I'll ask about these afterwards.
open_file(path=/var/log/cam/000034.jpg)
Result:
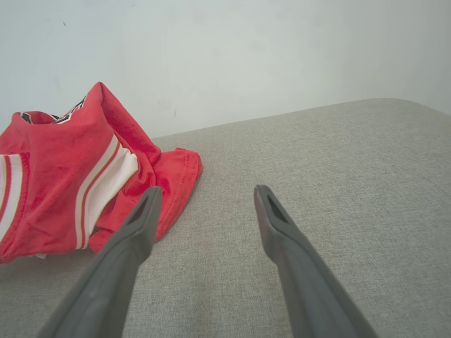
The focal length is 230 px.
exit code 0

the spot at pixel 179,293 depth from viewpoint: 6.8 inches.
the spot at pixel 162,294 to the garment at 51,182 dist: 5.2 inches.
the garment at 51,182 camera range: 7.3 inches.
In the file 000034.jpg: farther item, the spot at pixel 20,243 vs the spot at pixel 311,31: The spot at pixel 311,31.
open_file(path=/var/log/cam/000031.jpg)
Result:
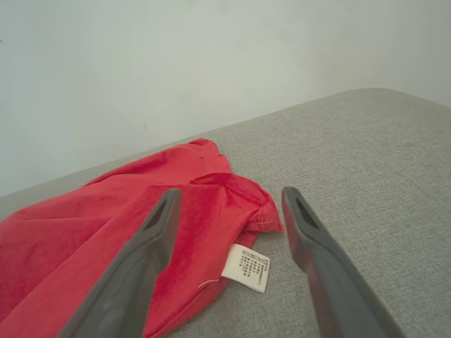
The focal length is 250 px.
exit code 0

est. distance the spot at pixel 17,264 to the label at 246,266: 7.4 inches.
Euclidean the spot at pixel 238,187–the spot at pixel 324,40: 20.2 inches.
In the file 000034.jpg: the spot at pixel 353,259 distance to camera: 6.9 inches.
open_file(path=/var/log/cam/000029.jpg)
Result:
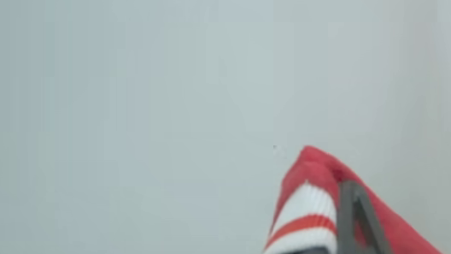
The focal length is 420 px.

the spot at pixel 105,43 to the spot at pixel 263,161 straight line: 11.3 inches.
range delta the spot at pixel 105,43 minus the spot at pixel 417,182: -15.2 inches.
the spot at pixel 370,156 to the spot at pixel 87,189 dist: 21.3 inches.
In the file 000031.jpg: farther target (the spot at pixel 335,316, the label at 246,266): The label at 246,266.
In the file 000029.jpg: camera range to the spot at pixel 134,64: 22.1 inches.
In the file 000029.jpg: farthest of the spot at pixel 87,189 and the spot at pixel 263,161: The spot at pixel 263,161.
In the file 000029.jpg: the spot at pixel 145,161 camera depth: 22.7 inches.
